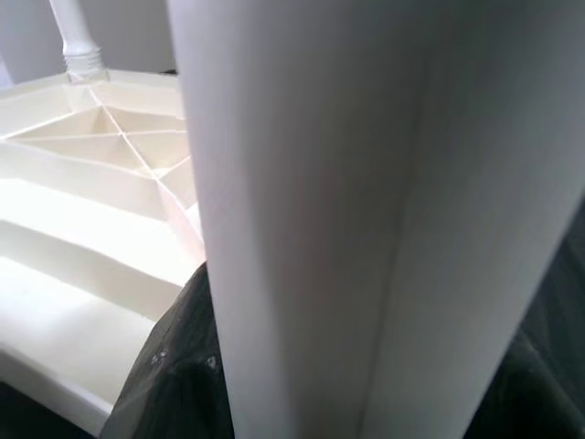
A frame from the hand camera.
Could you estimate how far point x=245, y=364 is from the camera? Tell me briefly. Along the camera's viewing axis, point x=245, y=364 is 5.9 centimeters out.
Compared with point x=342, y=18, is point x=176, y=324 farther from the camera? yes
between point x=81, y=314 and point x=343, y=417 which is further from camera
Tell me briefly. Comparing how far point x=81, y=314 and point x=343, y=417 are from the camera, the farther is point x=81, y=314.
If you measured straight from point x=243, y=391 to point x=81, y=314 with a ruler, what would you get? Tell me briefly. Measured in 3D, the distance from point x=243, y=391 to point x=81, y=314 is 14.6 centimeters.
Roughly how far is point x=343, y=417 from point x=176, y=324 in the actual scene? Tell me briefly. Straight-line distance, point x=343, y=417 to point x=176, y=324: 3.1 centimeters.
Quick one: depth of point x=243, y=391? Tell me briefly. Looking through the camera, point x=243, y=391 is about 6.1 centimeters away.
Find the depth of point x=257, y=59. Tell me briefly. Point x=257, y=59 appears at a camera distance of 4.6 centimeters.
